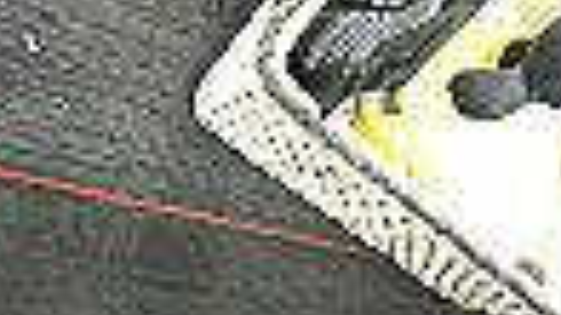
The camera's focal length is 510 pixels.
The spot at pixel 180,146 is how far from the camera? Answer in cm. Answer in a sentence.
Answer: The spot at pixel 180,146 lies at roughly 48.8 cm from the camera.
How far is the spot at pixel 180,146 away from the spot at pixel 340,2? Answer in cm. Answer in a sentence.
Answer: Taking depth into account, the spot at pixel 180,146 and the spot at pixel 340,2 are 19.4 cm apart.
i need the depth for the spot at pixel 340,2
Answer in cm. Answer in a sentence.
Answer: The camera depth at the spot at pixel 340,2 is 41.1 cm.
